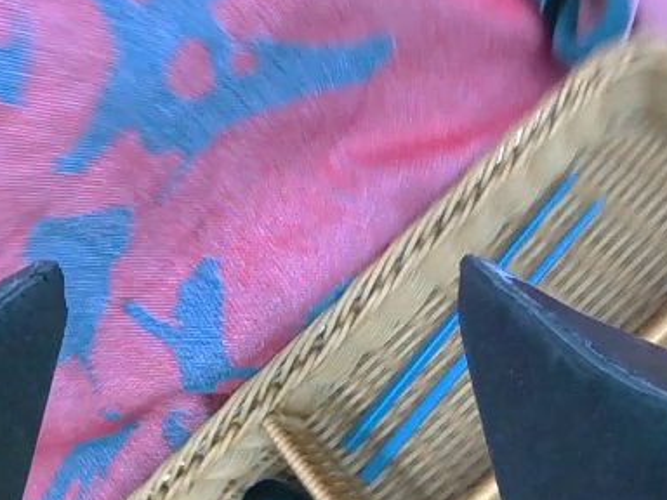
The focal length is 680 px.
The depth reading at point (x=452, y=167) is 34.2 cm.
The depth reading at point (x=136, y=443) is 34.7 cm.
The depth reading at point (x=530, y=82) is 37.2 cm.
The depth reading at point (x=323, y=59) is 29.8 cm.
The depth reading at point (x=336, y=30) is 29.3 cm.
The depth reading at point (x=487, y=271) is 13.8 cm.
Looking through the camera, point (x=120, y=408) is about 28.6 cm away.
